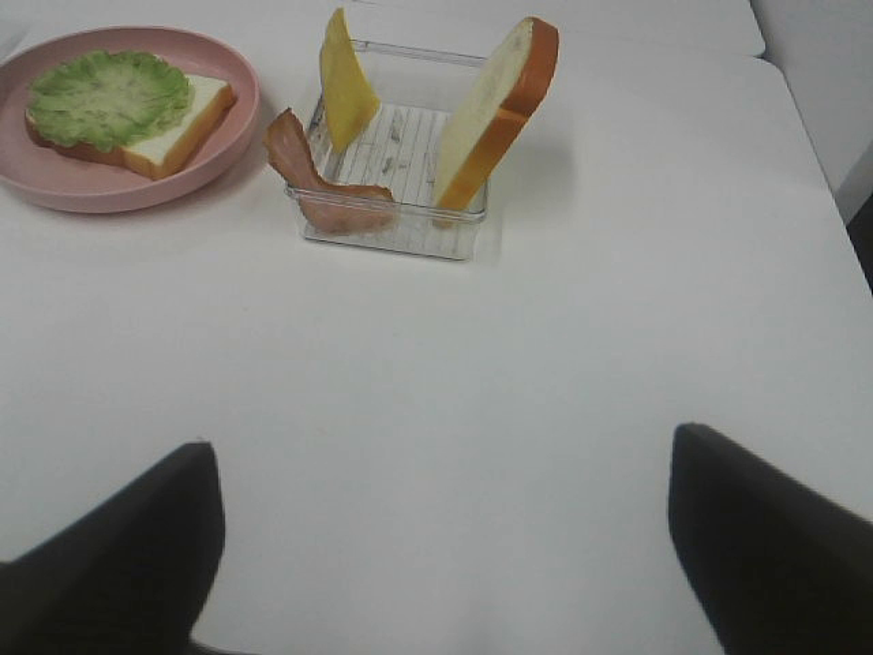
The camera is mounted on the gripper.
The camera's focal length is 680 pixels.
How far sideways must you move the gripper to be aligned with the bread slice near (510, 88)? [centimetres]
Right 5.2cm

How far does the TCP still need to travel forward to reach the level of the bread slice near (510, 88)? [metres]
0.332m

